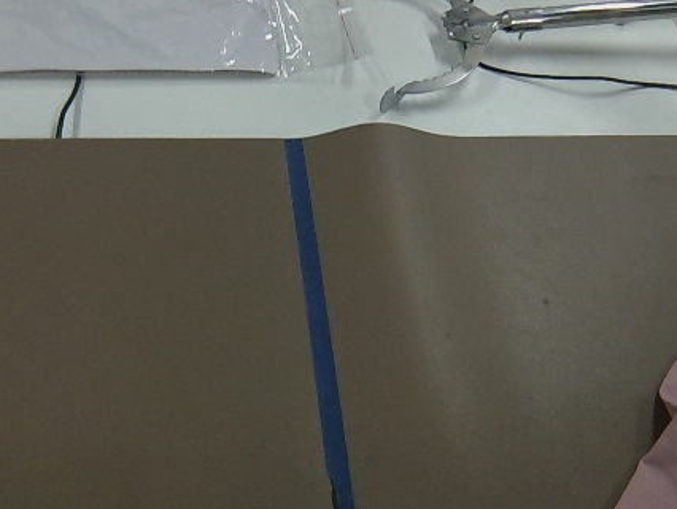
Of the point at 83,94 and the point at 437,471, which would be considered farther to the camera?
the point at 83,94

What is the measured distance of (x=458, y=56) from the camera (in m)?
0.65

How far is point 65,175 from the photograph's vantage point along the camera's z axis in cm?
38.9

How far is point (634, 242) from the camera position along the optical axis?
414mm

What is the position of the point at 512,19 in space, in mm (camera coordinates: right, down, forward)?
(149, -200, 645)

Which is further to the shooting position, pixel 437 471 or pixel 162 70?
pixel 162 70

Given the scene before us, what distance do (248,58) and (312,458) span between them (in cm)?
38.8

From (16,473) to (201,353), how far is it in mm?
90

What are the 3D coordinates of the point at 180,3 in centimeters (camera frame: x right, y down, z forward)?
(-13.1, -20.7, 63.3)

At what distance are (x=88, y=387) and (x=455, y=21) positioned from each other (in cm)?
46.2

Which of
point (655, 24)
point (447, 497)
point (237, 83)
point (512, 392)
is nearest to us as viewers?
point (447, 497)

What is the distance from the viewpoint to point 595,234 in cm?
41.4

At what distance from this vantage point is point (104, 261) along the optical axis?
1.187ft

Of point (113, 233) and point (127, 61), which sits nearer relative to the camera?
point (113, 233)

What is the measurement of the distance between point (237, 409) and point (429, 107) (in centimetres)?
36.1

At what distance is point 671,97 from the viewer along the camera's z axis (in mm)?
660

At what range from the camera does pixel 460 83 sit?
632 mm

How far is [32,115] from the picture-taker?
21.48 inches

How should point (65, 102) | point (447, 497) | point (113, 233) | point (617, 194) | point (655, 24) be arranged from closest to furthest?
point (447, 497), point (113, 233), point (617, 194), point (65, 102), point (655, 24)

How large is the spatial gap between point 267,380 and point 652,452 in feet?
0.60

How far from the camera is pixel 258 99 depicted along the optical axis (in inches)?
23.11

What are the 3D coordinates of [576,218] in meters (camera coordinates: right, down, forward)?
(0.135, -0.020, 0.419)

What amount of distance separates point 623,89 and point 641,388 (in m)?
0.38
